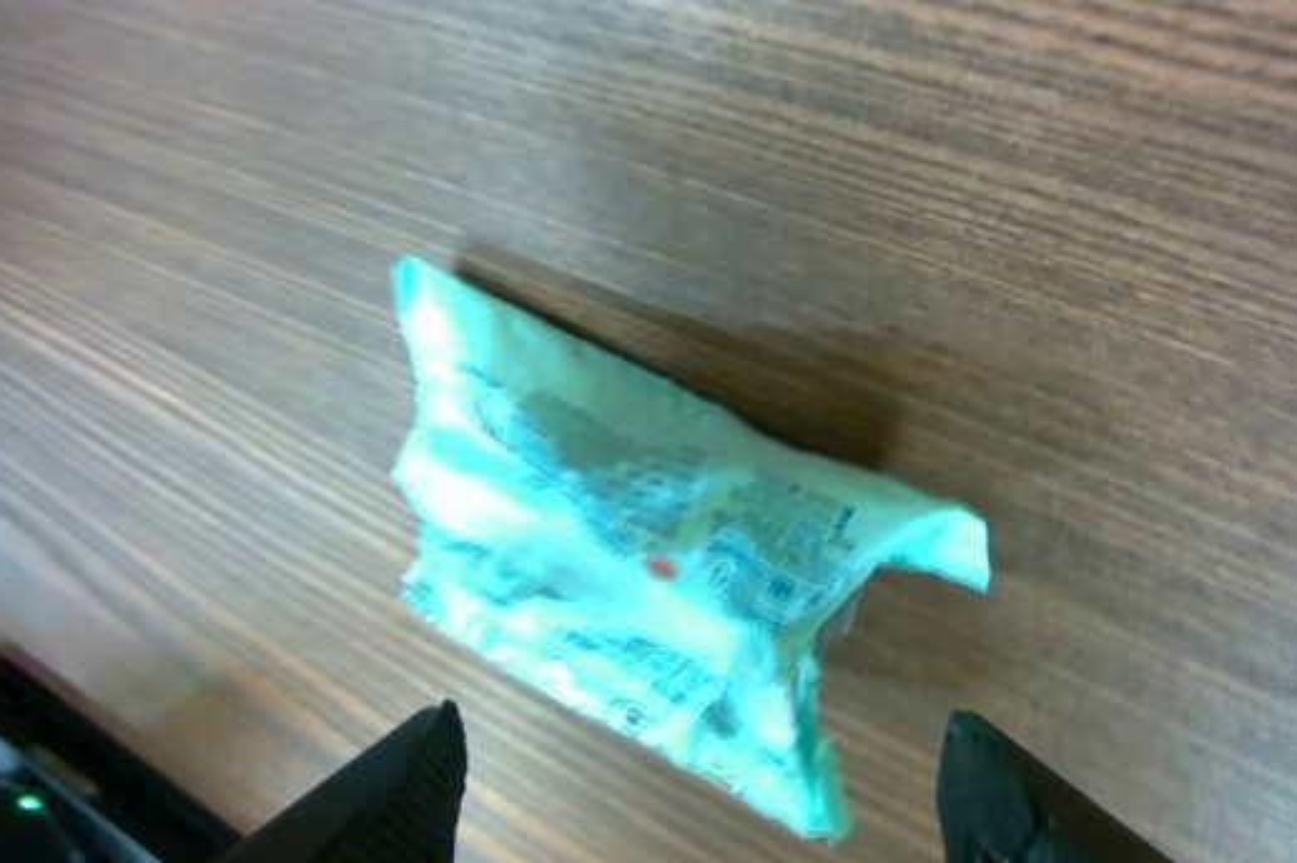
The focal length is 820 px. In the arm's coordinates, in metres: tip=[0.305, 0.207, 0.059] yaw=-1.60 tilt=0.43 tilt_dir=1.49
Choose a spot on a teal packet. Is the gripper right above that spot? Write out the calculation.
Teal packet: at (648, 548)
Where the gripper would land: (788, 608)
Offset right in the image ≈ -0.025 m
Offset up in the image ≈ 0.001 m
Image right, in the arm's axes = (cos(yaw), sin(yaw)) = (cos(-1.60), sin(-1.60)) = (-0.029, -1.000)
Image up, in the arm's axes = (-sin(yaw), cos(yaw)) = (1.000, -0.029)
Move = offset right · image right + offset up · image up = -0.025 · (-0.029, -1.000) + 0.001 · (1.000, -0.029) = (0.002, 0.025) m
Goal = tip + move = (0.305, 0.207) + (0.002, 0.025) = (0.307, 0.232) m
Length of the move = √(0.002² + 0.025²) = 0.025 m
Lined up (within 0.02 m)? 0.025 ≥ 0.02, so no
